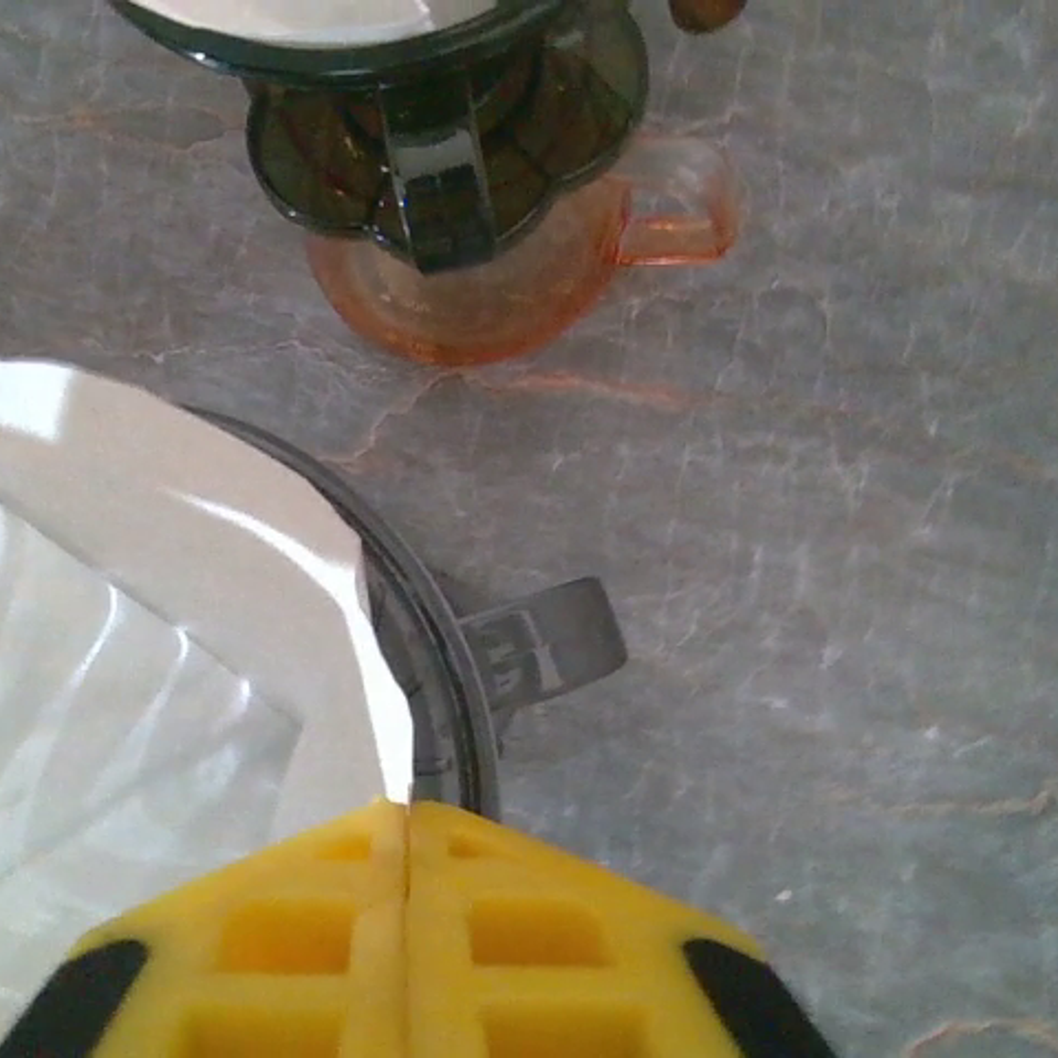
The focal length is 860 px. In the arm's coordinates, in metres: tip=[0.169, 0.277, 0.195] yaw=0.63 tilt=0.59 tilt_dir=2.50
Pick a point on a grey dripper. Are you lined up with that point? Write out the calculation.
Grey dripper: pixel (444, 662)
Going straight down, the gripper lands at: (527, 696)
Offset right in the image ≈ 0.001 m
Offset up in the image ≈ 0.018 m
Image right, in the arm's axes = (cos(yaw), sin(yaw)) = (cos(0.63), sin(0.63)) = (0.808, 0.589)
Image up, in the arm's axes = (-sin(yaw), cos(yaw)) = (-0.589, 0.808)
Move = offset right × image right + offset up × image up = 0.001 × (0.808, 0.589) + 0.018 × (-0.589, 0.808) = (-0.010, 0.015) m
Goal = tip + move = (0.169, 0.277) + (-0.010, 0.015) = (0.159, 0.292) m
Distance to move = √((-0.010)² + 0.015²) = 0.018 m
Lined up (within 0.02 m)? 0.018 < 0.02, so yes
